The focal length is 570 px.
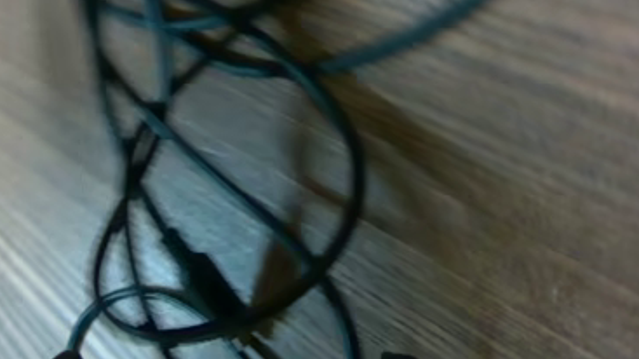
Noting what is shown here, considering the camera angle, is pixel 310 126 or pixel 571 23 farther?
pixel 310 126

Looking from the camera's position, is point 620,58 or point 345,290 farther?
point 345,290

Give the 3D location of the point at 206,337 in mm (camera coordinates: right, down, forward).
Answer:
(-33, 46, 162)

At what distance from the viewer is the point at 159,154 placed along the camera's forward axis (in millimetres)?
175

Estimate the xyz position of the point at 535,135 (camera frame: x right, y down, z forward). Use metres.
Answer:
(0.044, -0.009, 0.125)

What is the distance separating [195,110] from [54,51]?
0.073 metres

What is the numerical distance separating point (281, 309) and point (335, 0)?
0.082 meters

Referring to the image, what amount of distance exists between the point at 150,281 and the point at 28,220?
6.9 centimetres

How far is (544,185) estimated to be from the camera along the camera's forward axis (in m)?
0.125

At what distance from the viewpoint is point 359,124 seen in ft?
0.469

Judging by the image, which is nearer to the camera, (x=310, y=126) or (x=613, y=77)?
(x=613, y=77)

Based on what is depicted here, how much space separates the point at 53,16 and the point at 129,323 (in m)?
0.116

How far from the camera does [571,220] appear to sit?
0.402ft

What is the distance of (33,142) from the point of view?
0.206m

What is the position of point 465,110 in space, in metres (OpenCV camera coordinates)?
(0.032, -0.015, 0.131)

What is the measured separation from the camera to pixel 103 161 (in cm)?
18.8

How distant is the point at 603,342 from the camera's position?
121 mm

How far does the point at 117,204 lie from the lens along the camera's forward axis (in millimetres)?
185

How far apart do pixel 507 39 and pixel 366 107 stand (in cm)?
3.5

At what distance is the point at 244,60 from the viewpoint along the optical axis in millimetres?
158

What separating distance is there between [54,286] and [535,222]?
0.551ft
